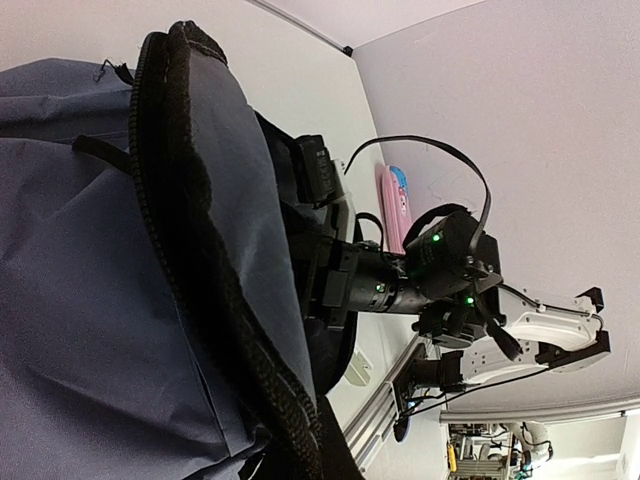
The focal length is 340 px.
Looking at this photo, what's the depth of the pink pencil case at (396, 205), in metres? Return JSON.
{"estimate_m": 0.712}
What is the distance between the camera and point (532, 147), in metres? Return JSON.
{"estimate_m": 0.639}
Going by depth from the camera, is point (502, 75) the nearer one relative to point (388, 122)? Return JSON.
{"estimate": true}
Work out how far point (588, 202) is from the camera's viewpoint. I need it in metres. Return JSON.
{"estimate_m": 0.585}
